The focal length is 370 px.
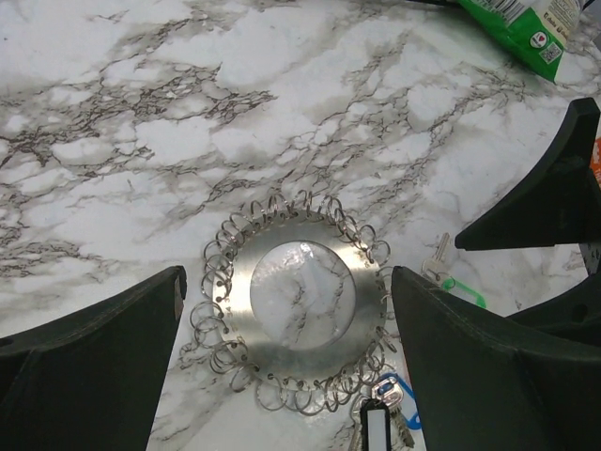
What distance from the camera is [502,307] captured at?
0.34 m

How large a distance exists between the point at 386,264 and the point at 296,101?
0.17 meters

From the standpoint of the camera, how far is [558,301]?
0.552 ft

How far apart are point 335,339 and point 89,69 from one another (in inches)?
11.41

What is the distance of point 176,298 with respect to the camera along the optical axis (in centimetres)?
13.9

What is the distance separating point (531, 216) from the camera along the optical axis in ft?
0.80

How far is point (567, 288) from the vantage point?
37.2 cm

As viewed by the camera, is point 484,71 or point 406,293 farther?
point 484,71

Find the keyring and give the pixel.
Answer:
[239,282]

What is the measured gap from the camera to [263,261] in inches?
11.30

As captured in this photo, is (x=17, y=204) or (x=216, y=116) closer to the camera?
(x=17, y=204)

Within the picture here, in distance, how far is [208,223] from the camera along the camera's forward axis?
11.14 inches

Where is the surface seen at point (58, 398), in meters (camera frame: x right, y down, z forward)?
(-0.049, 0.034, 0.073)

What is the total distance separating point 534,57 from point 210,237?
0.43 m

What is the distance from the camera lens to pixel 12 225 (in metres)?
0.24

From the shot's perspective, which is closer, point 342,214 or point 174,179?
point 174,179

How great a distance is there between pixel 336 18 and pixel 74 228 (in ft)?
1.07

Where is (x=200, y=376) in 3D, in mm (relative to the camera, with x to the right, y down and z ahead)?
(-70, 100, 249)
